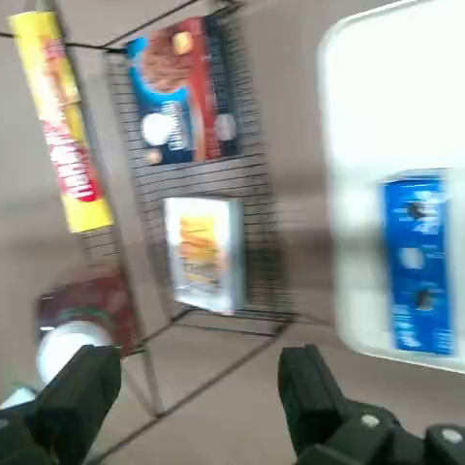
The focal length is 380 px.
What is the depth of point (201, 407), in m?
0.685
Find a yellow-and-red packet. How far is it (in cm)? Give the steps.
Pixel: (47, 67)
Endpoints: (42, 126), (82, 114)
Span in pixels = √((82 - 42)² + (126 - 114)²) = 42 px
Real span ≈ 3.5 cm
Distance from the camera = focal length × real span / span in pixels = 380 × 3.5 / 42 = 31.7 cm
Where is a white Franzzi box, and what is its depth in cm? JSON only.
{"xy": [202, 225], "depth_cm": 49.9}
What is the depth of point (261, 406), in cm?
59.5
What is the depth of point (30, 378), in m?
1.124
